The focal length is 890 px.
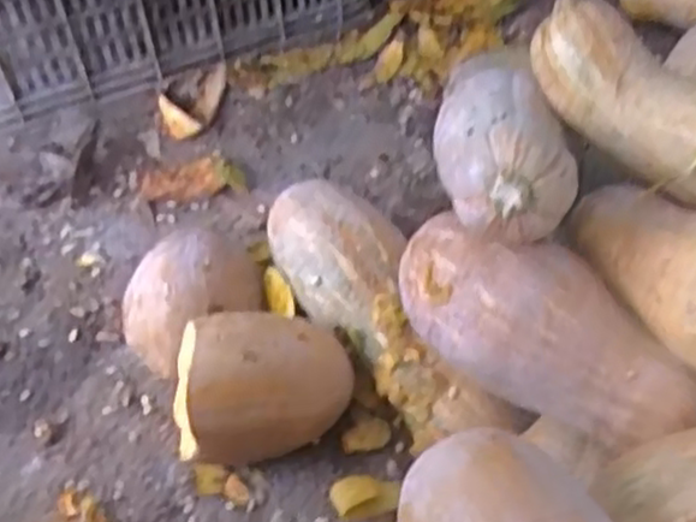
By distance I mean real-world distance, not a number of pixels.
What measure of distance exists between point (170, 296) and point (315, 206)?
6.17 inches

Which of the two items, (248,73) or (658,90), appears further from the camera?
(248,73)

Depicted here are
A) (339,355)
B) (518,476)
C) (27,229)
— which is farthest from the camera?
(27,229)

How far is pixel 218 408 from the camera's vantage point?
0.71 metres

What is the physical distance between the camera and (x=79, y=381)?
2.853 ft

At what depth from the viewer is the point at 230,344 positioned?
72.6 cm

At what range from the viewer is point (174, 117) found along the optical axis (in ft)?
3.49

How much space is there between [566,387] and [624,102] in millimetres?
231

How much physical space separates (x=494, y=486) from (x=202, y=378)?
28.4cm

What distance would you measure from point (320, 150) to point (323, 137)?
0.03m

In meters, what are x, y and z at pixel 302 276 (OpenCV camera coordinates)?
(-0.042, 0.014, 0.827)

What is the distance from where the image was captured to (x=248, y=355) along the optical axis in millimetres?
723

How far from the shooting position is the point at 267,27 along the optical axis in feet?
3.66

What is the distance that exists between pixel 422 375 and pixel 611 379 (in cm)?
16.8

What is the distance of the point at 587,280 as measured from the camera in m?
0.66

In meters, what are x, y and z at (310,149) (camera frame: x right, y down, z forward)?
(-0.044, -0.132, 1.058)

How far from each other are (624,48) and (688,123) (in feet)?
0.26

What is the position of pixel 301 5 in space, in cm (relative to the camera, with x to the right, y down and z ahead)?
(-5.8, -31.7, 110.6)

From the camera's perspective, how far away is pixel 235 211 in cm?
98.8

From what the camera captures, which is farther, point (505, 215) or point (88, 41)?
point (88, 41)

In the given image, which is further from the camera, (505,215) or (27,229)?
(27,229)

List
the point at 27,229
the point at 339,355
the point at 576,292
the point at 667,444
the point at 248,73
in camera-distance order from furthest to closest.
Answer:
1. the point at 248,73
2. the point at 27,229
3. the point at 339,355
4. the point at 576,292
5. the point at 667,444

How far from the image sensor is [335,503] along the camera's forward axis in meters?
0.75
